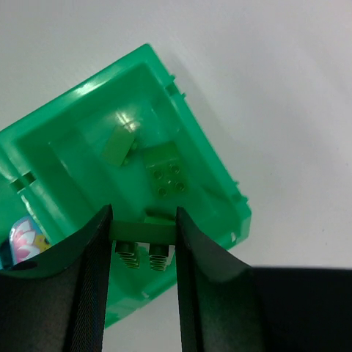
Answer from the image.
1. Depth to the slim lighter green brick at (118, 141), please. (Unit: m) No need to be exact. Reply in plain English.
Estimated at 0.25 m.
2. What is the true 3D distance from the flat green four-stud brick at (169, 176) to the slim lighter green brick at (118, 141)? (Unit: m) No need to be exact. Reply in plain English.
It's about 0.05 m.
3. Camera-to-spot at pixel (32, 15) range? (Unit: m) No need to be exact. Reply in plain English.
The camera is 0.25 m from the spot at pixel (32, 15).
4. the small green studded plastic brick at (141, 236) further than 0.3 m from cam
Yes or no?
No
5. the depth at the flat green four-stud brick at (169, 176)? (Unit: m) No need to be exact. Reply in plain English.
The flat green four-stud brick at (169, 176) sits about 0.26 m away.
